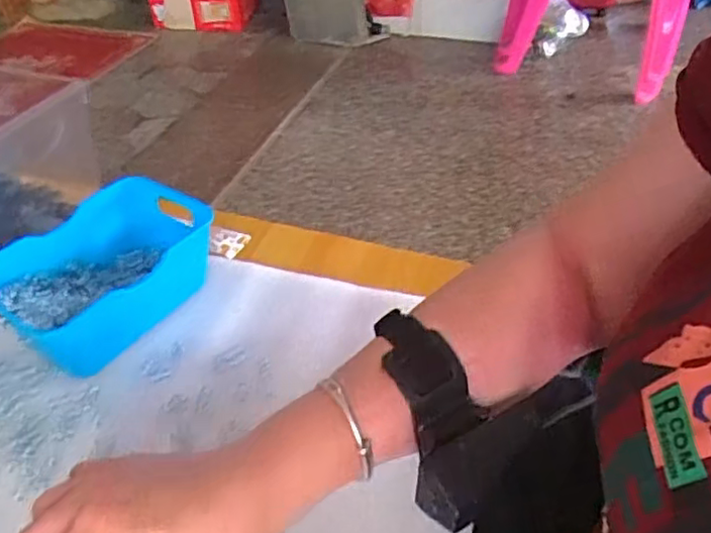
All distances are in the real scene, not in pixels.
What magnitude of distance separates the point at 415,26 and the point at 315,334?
1.866 meters

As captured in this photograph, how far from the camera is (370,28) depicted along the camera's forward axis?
2.117 metres

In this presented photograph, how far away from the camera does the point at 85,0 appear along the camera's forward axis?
2.529 m

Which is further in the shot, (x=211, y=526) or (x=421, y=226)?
(x=421, y=226)

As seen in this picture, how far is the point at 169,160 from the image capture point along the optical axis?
1577mm

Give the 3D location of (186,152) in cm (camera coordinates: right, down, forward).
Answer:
(-43.3, -29.5, 160.3)

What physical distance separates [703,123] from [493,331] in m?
0.151

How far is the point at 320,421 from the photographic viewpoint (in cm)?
32.8

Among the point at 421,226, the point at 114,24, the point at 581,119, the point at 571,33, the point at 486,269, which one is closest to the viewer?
the point at 486,269

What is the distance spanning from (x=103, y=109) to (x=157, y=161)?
399 mm

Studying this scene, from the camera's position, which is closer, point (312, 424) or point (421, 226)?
point (312, 424)

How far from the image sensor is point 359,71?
1.981 meters

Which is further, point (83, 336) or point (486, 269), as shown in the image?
point (83, 336)

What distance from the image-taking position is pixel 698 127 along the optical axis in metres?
0.261

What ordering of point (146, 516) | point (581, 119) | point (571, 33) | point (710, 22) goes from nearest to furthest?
point (146, 516) < point (581, 119) < point (571, 33) < point (710, 22)

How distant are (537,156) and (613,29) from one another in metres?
0.855

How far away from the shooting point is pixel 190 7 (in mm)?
2323

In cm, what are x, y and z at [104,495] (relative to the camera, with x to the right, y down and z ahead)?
(-11.4, 10.2, 30.4)

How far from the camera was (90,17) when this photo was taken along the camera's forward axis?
251.4cm

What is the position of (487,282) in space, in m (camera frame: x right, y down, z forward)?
(0.075, 0.008, 0.359)

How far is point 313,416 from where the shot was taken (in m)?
0.331

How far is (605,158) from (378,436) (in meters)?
1.363

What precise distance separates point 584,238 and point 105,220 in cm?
37.7
